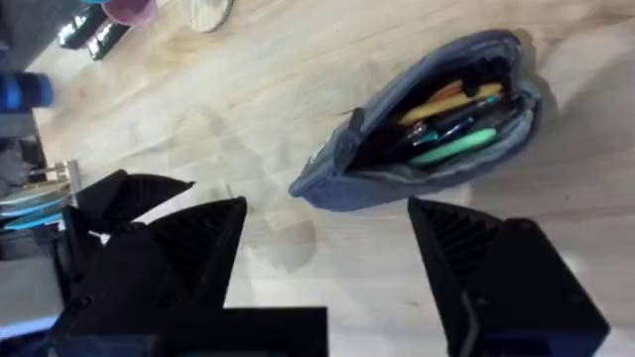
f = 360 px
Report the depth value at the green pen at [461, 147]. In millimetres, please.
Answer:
about 280 millimetres
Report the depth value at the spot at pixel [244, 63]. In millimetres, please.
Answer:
about 455 millimetres
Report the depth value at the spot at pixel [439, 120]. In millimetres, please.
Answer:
about 290 millimetres
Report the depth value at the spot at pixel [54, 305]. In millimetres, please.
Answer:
about 292 millimetres
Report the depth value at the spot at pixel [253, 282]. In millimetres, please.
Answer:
about 511 millimetres
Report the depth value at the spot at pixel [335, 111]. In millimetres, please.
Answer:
about 393 millimetres
